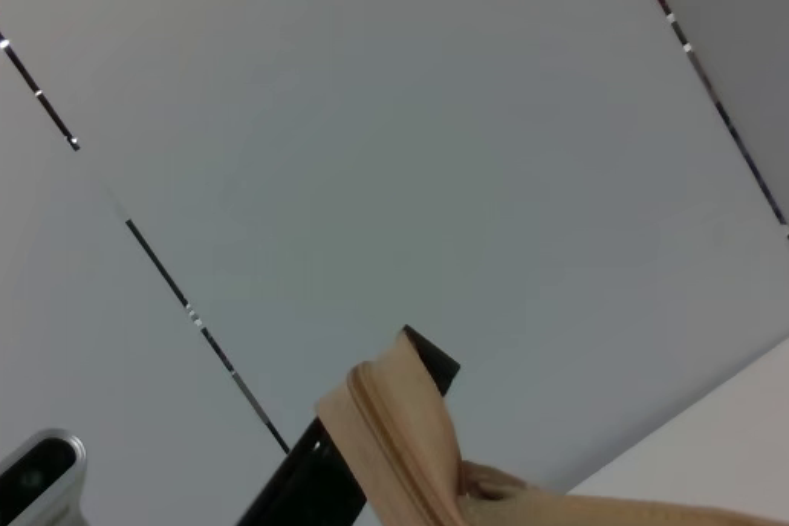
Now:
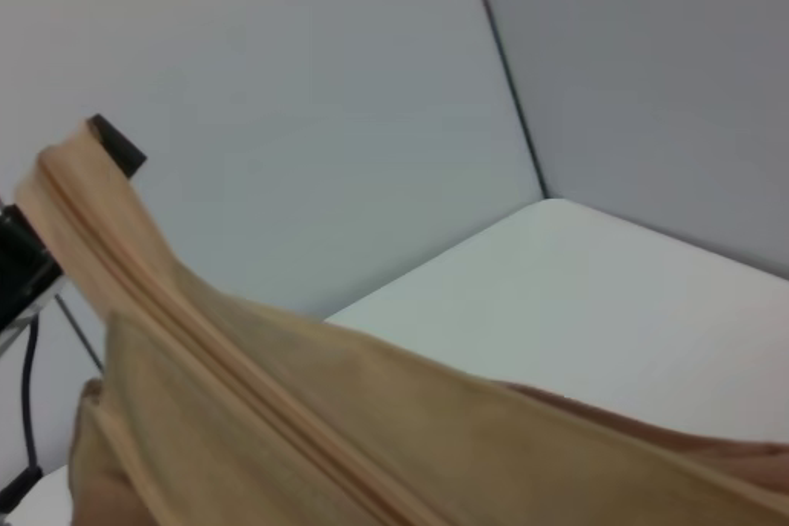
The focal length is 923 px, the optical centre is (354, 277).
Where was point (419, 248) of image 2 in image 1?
[689, 385]
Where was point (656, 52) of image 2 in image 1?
out of view
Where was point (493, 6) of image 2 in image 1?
[733, 111]
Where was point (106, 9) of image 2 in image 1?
[327, 184]
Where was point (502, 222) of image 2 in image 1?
[785, 345]
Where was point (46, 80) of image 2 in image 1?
[278, 260]
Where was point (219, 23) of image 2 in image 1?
[438, 178]
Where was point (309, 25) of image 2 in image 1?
[531, 164]
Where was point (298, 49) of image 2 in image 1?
[523, 190]
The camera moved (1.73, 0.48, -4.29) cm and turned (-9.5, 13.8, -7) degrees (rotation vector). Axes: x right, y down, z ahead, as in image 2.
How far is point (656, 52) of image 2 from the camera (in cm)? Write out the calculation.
Same point in image 1: out of view, so can't triangulate
Estimated depth ≈ 58.6 cm
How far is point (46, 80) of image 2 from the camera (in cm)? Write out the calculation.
Same point in image 1: (278, 260)
Lens distortion: small
Without the rotation = (278, 260) rotated by (9.5, -13.8, 7) degrees = (54, 76)
Disparity in x = 54 - 46 = 8 px, too small to triangulate
Estimated depth ≈ 66.6 cm
